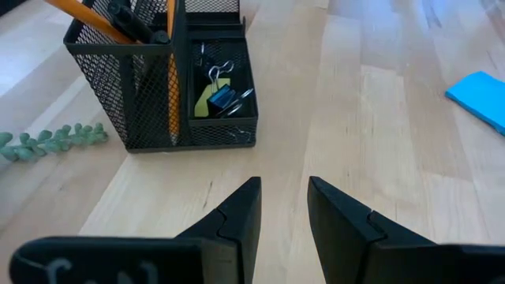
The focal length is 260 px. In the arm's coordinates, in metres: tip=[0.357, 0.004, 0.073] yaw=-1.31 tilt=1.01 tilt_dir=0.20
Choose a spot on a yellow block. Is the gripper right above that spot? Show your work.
Yellow block: pixel (202, 101)
Going straight down, the gripper lands at: (259, 245)
Error right in the image ≈ -0.049 m
Error up in the image ≈ 0.108 m
Image right, in the arm's axes = (cos(yaw), sin(yaw)) = (cos(-1.31), sin(-1.31)) = (0.258, -0.966)
Image up, in the arm's axes = (-sin(yaw), cos(yaw)) = (0.966, 0.258)
Move = error right * image right + error up * image up = -0.049 * (0.258, -0.966) + 0.108 * (0.966, 0.258) = (0.092, 0.075) m
New position = tip + move = (0.357, 0.004) + (0.092, 0.075) = (0.449, 0.079) m
Distance to move = sqrt(0.092^2 + 0.075^2) = 0.119 m
Lined up (within 0.02 m)? 0.119 >= 0.02, so no
